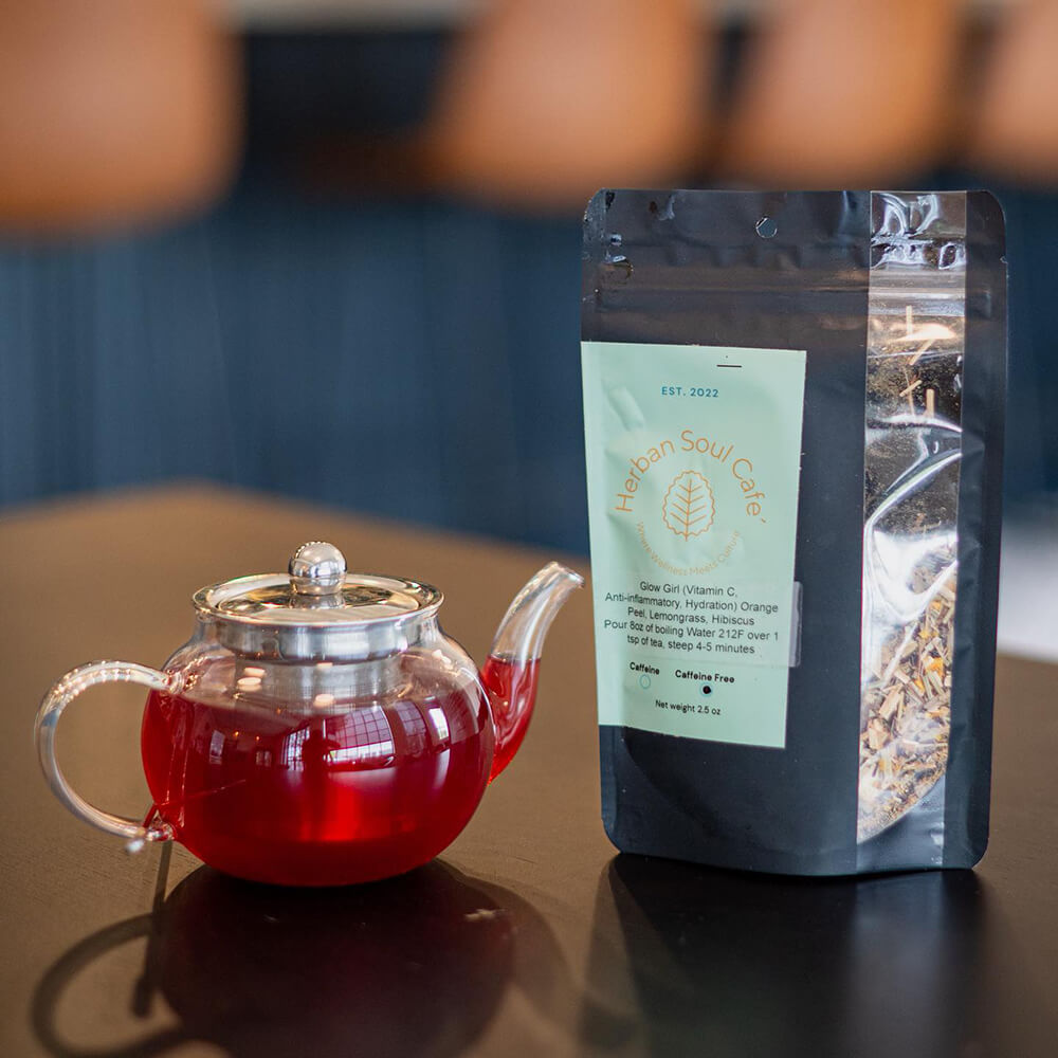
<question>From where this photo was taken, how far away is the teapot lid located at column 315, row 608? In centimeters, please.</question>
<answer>72.1 cm</answer>
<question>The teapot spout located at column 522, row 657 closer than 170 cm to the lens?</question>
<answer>yes</answer>
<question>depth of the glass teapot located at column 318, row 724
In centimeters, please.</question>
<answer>71.1 cm</answer>
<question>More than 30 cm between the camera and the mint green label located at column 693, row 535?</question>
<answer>yes</answer>
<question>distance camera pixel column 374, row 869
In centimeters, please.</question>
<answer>72.8 cm</answer>
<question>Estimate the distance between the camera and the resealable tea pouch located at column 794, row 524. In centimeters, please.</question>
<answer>75.1 cm</answer>
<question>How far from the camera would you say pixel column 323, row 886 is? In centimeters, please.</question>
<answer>73.1 cm</answer>
